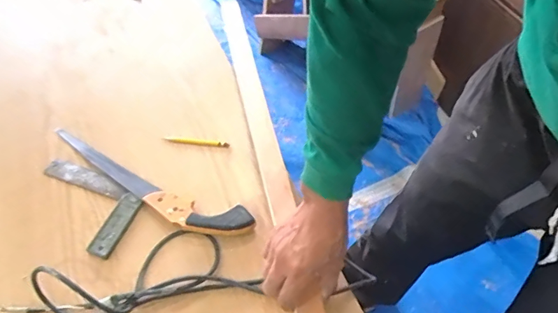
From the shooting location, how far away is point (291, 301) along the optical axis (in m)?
0.563

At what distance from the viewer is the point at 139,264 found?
63.8 centimetres

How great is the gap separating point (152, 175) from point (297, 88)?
1.097m

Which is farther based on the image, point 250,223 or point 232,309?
point 250,223

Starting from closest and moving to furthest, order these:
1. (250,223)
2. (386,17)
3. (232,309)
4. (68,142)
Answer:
1. (386,17)
2. (232,309)
3. (250,223)
4. (68,142)

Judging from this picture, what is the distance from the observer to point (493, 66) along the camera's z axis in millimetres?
581

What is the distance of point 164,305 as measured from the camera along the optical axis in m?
0.606

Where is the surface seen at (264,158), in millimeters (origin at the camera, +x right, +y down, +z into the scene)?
(-24, 3, 728)

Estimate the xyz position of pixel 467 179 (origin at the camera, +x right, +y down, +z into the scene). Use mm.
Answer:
(262, 32, 612)

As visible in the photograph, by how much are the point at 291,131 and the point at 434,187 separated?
3.220ft

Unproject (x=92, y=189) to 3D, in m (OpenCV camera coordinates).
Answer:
(-0.300, 0.053, 0.712)

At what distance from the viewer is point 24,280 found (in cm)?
62.1

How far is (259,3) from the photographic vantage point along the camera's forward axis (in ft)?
6.207

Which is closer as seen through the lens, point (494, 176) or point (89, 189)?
point (494, 176)

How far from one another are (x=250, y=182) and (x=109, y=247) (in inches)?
9.26

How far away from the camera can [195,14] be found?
183.7 cm

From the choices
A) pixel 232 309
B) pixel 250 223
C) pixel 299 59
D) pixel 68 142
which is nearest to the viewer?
pixel 232 309

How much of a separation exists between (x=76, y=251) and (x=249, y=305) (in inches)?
10.72

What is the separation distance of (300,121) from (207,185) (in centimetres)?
96.1

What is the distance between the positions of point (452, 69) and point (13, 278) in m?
1.475

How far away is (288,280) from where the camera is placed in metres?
0.543

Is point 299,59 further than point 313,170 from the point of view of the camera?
Yes

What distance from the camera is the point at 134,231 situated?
66.6 centimetres
